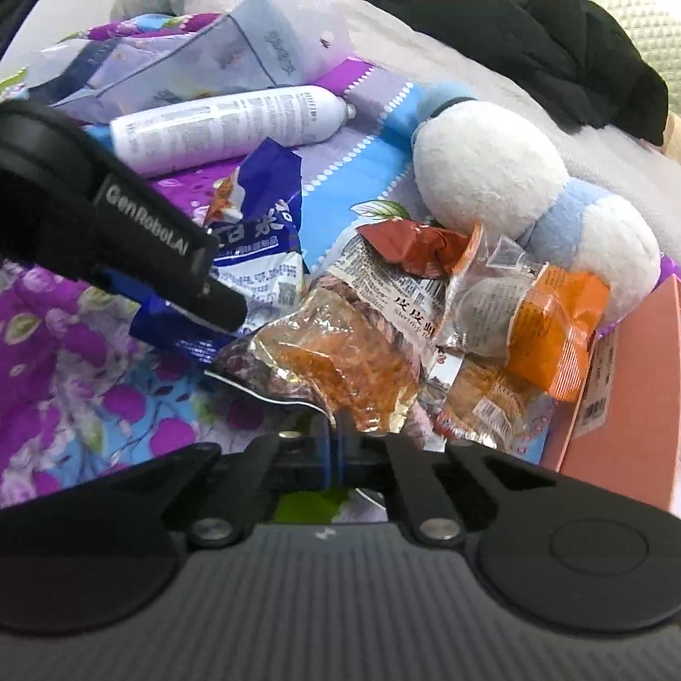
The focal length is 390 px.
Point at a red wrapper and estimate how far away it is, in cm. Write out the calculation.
Position in the image: (404, 244)
Opposite edges: (404, 272), (416, 222)
Apparent size = sqrt((416 - 404)**2 + (272 - 222)**2) = 51 px
Physical size ~ 3.5 cm
Depth = focal length * physical size / apparent size = 390 * 3.5 / 51 = 26.8 cm
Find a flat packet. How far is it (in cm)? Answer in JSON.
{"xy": [483, 404], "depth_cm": 21.4}
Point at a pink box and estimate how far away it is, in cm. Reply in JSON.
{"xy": [635, 377], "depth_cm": 16.8}
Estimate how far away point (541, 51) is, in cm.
43.3
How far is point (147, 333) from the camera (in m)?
0.183
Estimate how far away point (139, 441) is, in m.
0.180
